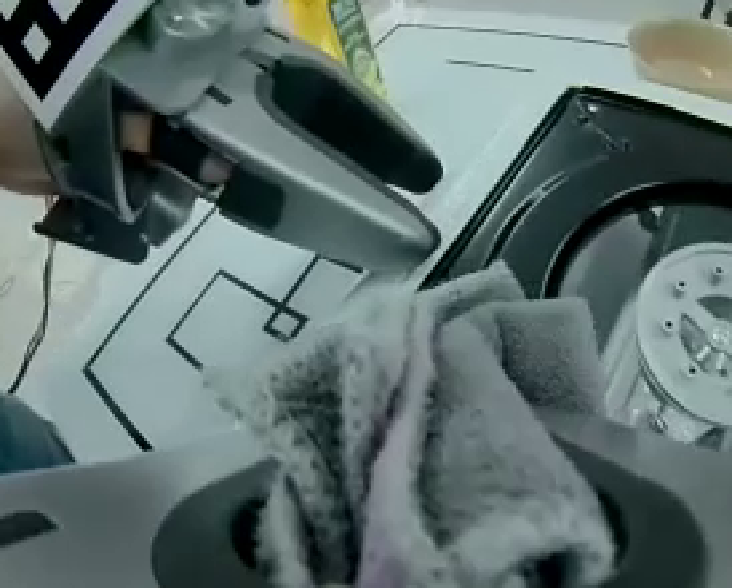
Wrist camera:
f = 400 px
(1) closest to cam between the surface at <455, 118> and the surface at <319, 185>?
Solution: surface at <319, 185>
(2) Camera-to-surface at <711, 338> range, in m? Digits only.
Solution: 0.113
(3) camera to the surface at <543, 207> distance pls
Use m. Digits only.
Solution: 0.159
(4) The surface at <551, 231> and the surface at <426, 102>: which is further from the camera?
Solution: surface at <426, 102>
